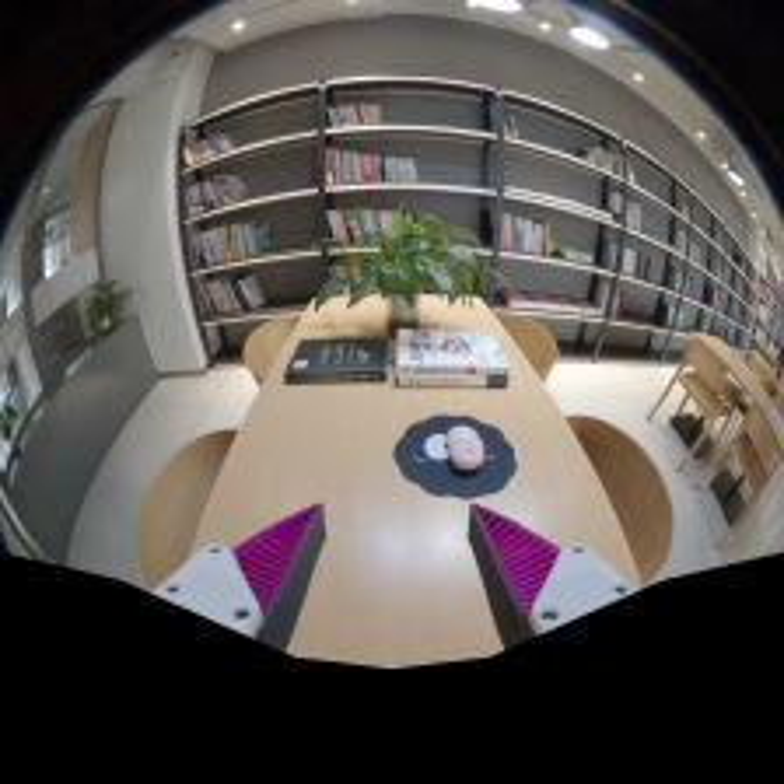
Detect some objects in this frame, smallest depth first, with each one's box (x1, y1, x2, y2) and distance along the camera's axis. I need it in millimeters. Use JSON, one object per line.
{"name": "wooden table", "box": [192, 298, 640, 665], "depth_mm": 357}
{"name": "black scalloped mat", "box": [392, 416, 518, 500], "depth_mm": 489}
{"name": "wooden chair", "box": [136, 430, 238, 588], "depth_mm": 493}
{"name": "pink computer mouse", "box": [448, 427, 483, 472], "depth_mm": 507}
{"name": "green potted plant", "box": [315, 210, 511, 329], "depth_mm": 666}
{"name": "white book", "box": [396, 329, 511, 374], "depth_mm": 739}
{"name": "black book", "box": [284, 340, 388, 385], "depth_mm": 745}
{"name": "wooden chair", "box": [242, 318, 298, 385], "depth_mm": 1050}
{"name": "wooden chair", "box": [497, 312, 560, 382], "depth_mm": 1064}
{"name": "white book", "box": [399, 158, 416, 182], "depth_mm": 1636}
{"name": "white book", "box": [238, 276, 266, 308], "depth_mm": 2093}

